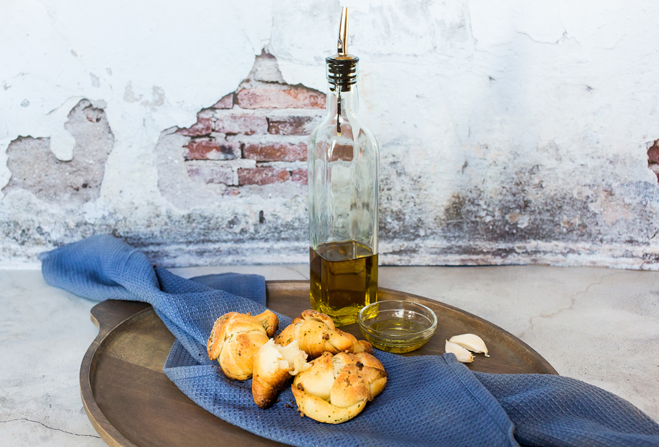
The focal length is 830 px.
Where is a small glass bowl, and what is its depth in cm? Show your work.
Location: (397, 325)
Endpoints: (359, 323), (436, 327)
Span in the image = √((436 − 359)² + (327 − 323)²) = 77 px
True span ≈ 7.6 cm
Depth = focal length × true span ÷ span in the image = 830 × 7.6 ÷ 77 = 81.9 cm
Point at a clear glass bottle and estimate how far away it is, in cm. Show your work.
Location: (343, 197)
Endpoints: (343, 10), (343, 323)
Span in the image = 323 − 10 = 313 px
True span ≈ 31.5 cm
Depth = focal length × true span ÷ span in the image = 830 × 31.5 ÷ 313 = 83.5 cm
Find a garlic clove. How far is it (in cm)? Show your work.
Location: (471, 342)
Endpoints: (452, 336), (487, 349)
Span in the image = √((487 − 452)² + (349 − 336)²) = 37 px
True span ≈ 3.5 cm
Depth = focal length × true span ÷ span in the image = 830 × 3.5 ÷ 37 = 78.5 cm
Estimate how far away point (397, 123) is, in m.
1.01
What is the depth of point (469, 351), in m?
0.78
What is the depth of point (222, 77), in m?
0.98
